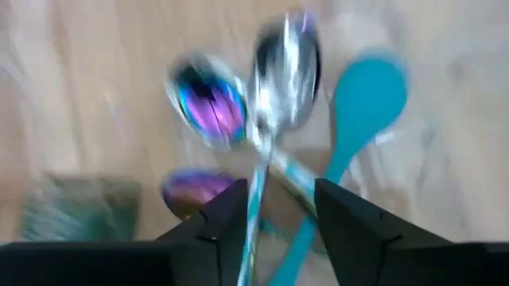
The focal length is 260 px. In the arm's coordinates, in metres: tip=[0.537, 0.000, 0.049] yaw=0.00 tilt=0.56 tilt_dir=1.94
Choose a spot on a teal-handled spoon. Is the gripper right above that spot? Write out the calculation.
Teal-handled spoon: at (370, 98)
Spot straight below the gripper: (287, 188)
Gap right in the image ≈ 0.044 m
Gap up in the image ≈ 0.046 m
Image right, in the arm's axes = (cos(yaw), sin(yaw)) = (cos(0.00), sin(0.00)) = (1.000, 0.000)
Image up, in the arm's axes = (-sin(yaw), cos(yaw)) = (0.000, 1.000)
Move = gap right × image right + gap up × image up = 0.044 × (1.000, 0.000) + 0.046 × (0.000, 1.000) = (0.044, 0.046) m
New position = tip + move = (0.537, 0.000) + (0.044, 0.046) = (0.581, 0.046) m
Distance to move = √(0.044² + 0.046²) = 0.064 m
Lined up (within 0.02 m)? 0.064 ≥ 0.02, so no
